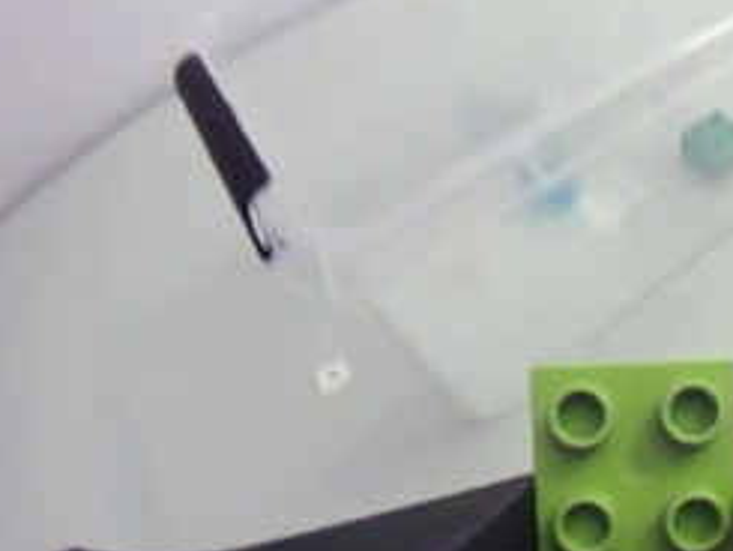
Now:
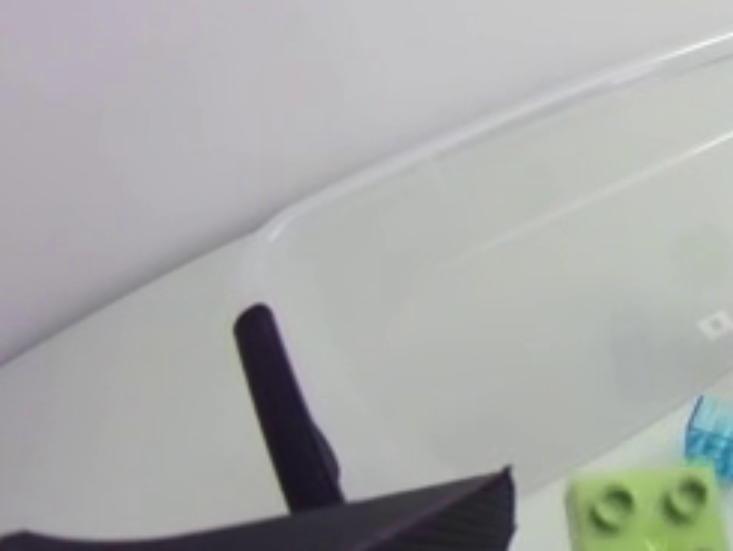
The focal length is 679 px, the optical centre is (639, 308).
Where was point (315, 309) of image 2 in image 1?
[242, 71]
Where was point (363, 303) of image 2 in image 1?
[269, 67]
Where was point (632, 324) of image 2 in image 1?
[472, 84]
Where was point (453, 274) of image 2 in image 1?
[330, 43]
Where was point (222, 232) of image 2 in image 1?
[155, 94]
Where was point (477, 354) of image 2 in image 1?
[352, 106]
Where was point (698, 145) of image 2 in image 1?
out of view
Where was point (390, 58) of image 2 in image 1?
out of view
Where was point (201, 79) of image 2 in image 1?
out of view
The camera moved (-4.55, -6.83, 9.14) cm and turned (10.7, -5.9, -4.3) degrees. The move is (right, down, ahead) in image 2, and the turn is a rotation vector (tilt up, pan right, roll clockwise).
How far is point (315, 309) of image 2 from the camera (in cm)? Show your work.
Same point in image 1: (242, 71)
Lens distortion: too large to triangulate
Depth by eye: about 19.2 cm
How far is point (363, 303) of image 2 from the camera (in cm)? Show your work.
Same point in image 1: (269, 67)
Lens distortion: too large to triangulate
Depth by eye: about 20.8 cm
